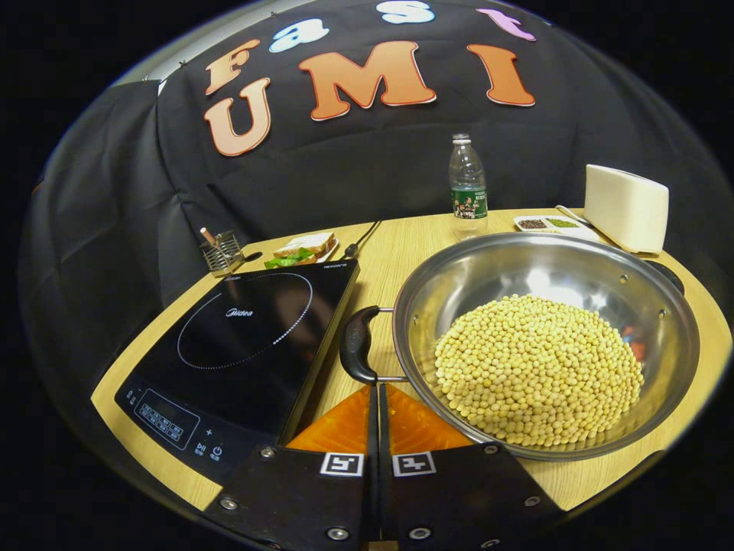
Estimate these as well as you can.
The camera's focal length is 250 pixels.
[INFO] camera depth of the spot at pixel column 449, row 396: 16.2 centimetres
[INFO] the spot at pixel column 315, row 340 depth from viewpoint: 20.1 centimetres
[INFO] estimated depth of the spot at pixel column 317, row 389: 20.3 centimetres
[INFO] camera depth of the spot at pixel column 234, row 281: 35.1 centimetres
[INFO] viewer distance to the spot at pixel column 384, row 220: 72.4 centimetres
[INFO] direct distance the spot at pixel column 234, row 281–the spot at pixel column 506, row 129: 78.0 centimetres
